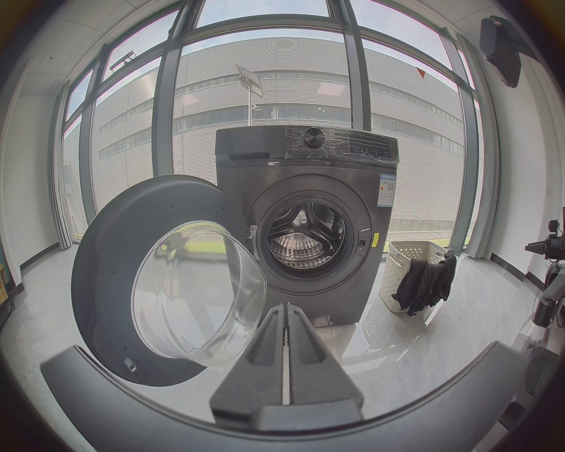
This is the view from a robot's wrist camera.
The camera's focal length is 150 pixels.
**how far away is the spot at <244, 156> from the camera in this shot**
About 40.6 cm.

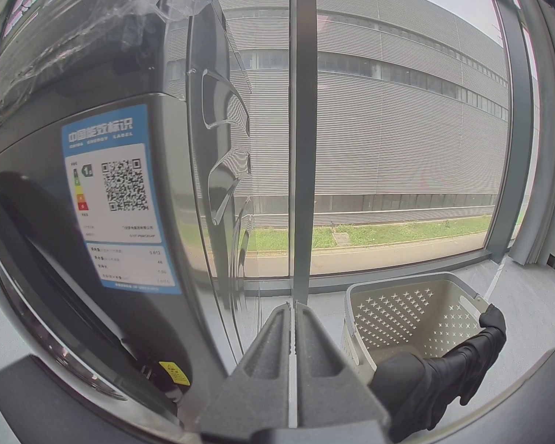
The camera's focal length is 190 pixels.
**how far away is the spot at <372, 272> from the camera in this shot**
About 93.5 cm.

